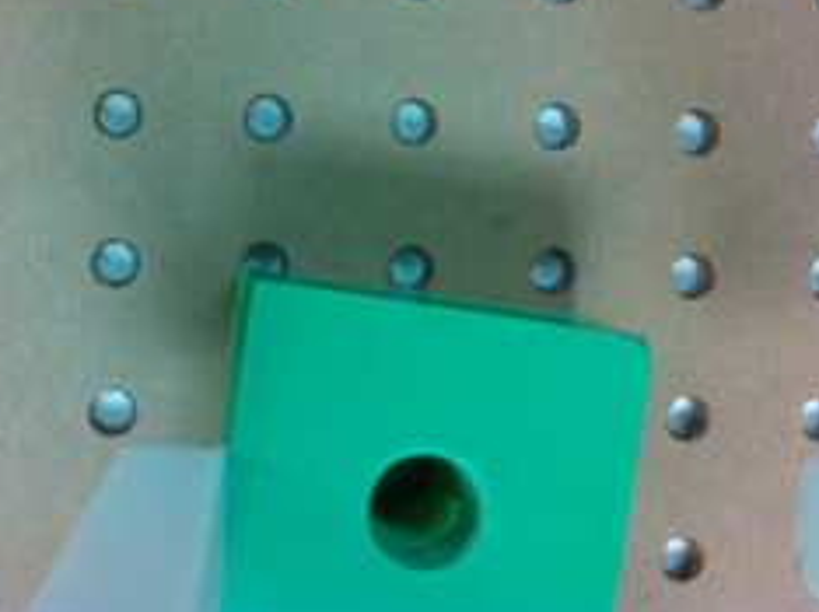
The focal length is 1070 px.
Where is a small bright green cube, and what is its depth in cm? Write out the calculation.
Location: (435, 449)
Edge pixels: (228, 447), (628, 494)
Span in the image = √((628 - 228)² + (494 - 447)²) = 403 px
True span ≈ 6.0 cm
Distance from the camera = focal length · true span / span in the image = 1070 · 6.0 / 403 = 15.9 cm
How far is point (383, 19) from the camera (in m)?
0.18
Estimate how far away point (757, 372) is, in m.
0.19
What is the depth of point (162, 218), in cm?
18.1
